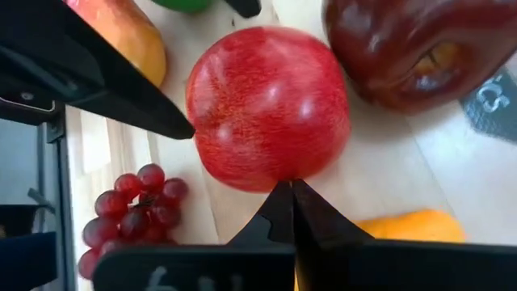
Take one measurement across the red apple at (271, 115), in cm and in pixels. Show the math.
True size: about 6.8 cm
Endpoints: (245, 29), (290, 178)
Size in pixels = sqrt((290 - 245)^2 + (178 - 29)^2) = 156 px
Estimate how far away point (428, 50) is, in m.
0.097
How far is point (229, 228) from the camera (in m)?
0.171
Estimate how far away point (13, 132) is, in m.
1.789
